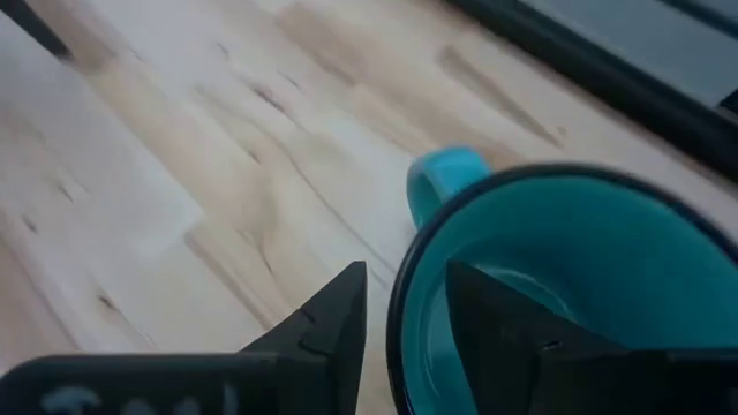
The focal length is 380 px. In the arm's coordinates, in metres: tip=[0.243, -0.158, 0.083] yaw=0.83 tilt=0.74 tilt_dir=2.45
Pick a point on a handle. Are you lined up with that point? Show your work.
Handle: pixel (452, 167)
Where the gripper would land, going straight down: (406, 273)
Offset right in the image ~ 0.020 m
Offset up in the image ~ 0.047 m
Image right, in the arm's axes = (cos(yaw), sin(yaw)) = (cos(0.83), sin(0.83)) = (0.675, 0.738)
Image up, in the arm's axes = (-sin(yaw), cos(yaw)) = (-0.738, 0.675)
Move = offset right * image right + offset up * image up = 0.020 * (0.675, 0.738) + 0.047 * (-0.738, 0.675) = (-0.021, 0.046) m
Target = tip + move = (0.243, -0.158) + (-0.021, 0.046) = (0.222, -0.112) m
Length of the move = sqrt((-0.021)**2 + 0.046**2) = 0.051 m
Lined up (within 0.02 m)? 0.051 >= 0.02, so no
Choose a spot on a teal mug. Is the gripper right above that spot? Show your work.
Teal mug: pixel (572, 231)
Where the gripper would land, going straight down: (406, 273)
Offset right in the image ~ 0.062 m
Offset up in the image ~ 0.020 m
Image right, in the arm's axes = (cos(yaw), sin(yaw)) = (cos(0.83), sin(0.83)) = (0.675, 0.738)
Image up, in the arm's axes = (-sin(yaw), cos(yaw)) = (-0.738, 0.675)
Move = offset right * image right + offset up * image up = 0.062 * (0.675, 0.738) + 0.020 * (-0.738, 0.675) = (0.027, 0.059) m
Target = tip + move = (0.243, -0.158) + (0.027, 0.059) = (0.270, -0.099) m
Length of the move = sqrt(0.027**2 + 0.059**2) = 0.065 m
Lined up (within 0.02 m)? 0.065 >= 0.02, so no
